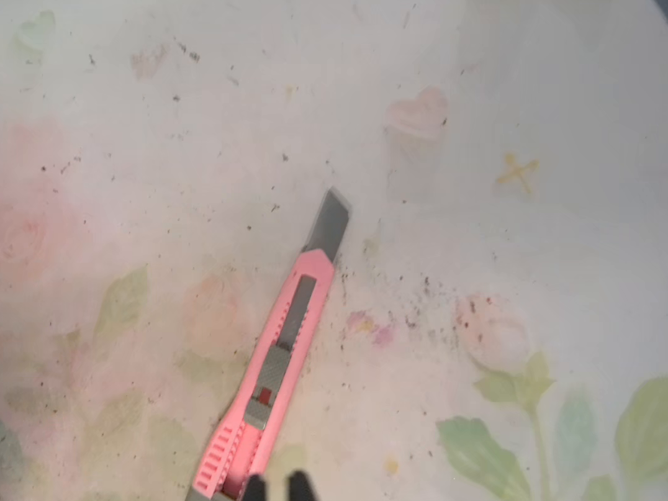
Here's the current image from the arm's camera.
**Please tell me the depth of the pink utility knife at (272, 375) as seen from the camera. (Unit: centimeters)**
Approximately 23.6 cm.

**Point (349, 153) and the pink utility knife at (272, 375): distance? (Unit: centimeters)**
Approximately 13.9 cm.

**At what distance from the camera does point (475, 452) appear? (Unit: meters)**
Approximately 0.238 m.

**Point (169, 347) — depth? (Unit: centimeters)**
Approximately 25.0 cm.

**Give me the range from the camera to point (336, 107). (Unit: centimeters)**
Approximately 28.3 cm.

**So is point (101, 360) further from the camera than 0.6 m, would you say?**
No.

